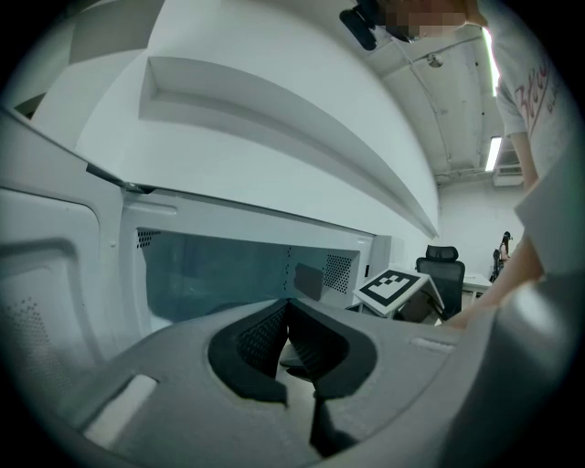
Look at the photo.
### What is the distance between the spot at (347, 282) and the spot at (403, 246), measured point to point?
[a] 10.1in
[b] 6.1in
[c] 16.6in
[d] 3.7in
b

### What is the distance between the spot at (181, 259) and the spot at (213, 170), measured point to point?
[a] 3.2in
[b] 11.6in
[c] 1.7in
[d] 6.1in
b

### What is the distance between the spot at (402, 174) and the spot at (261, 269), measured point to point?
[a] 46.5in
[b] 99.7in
a

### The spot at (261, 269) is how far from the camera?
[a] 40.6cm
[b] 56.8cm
a

